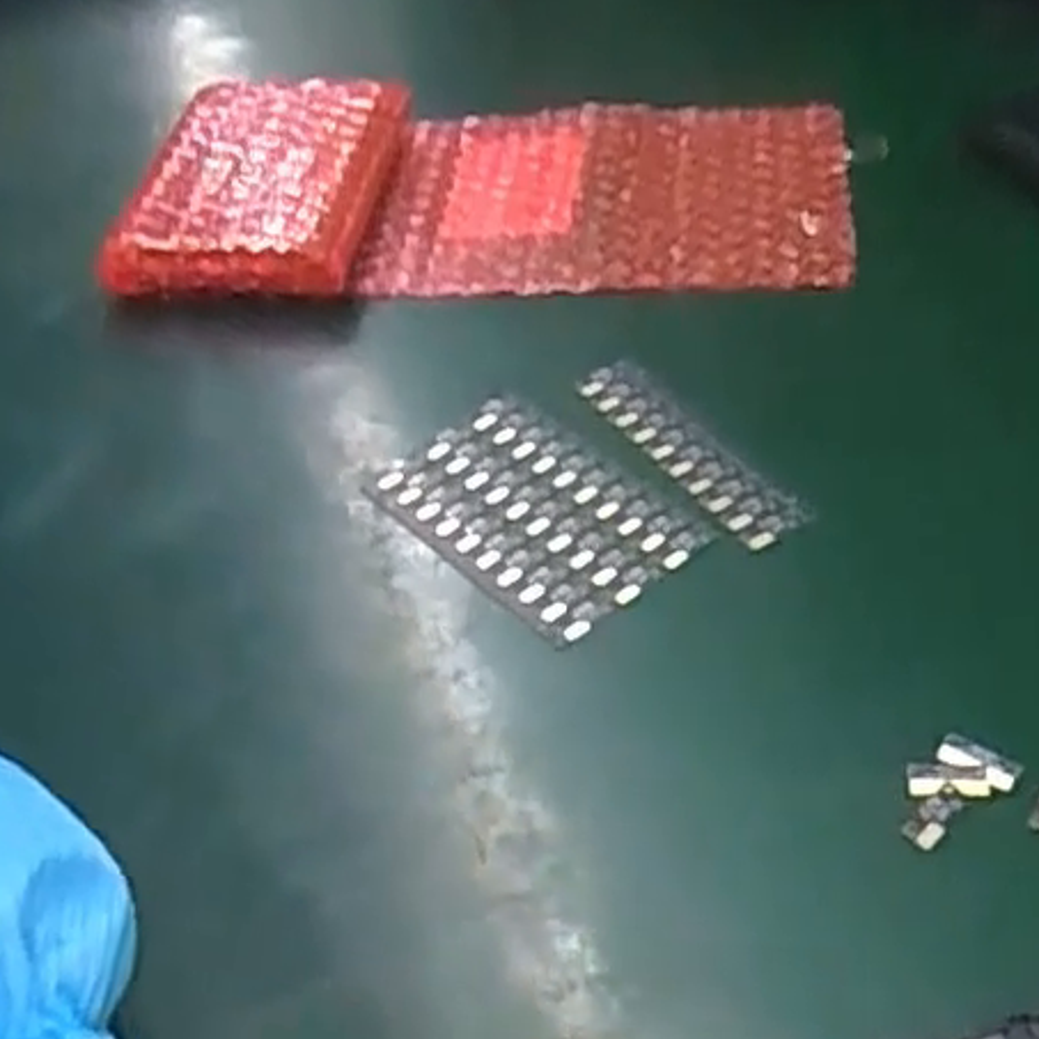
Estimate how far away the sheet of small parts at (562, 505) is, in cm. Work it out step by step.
Opposite edges: (433, 436), (641, 598)
True size ≈ 8.4 cm
Apparent size = √((641 - 433)² + (598 - 436)²) = 264 px
Focal length ≈ 1450 px
Distance = focal length × true size / apparent size = 1450 × 8.4 / 264 = 46.1 cm
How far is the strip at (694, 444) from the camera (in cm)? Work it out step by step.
Opposite edges: (590, 372), (786, 535)
True size ≈ 8.3 cm
Apparent size = √((786 - 590)² + (535 - 372)²) = 255 px
Distance = focal length × true size / apparent size = 1450 × 8.3 / 255 = 47.2 cm
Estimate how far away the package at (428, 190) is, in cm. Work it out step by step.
Opposite edges: (133, 190), (851, 190)
True size ≈ 28.5 cm
Apparent size = 851 - 133 = 718 px
Distance = focal length × true size / apparent size = 1450 × 28.5 / 718 = 57.6 cm
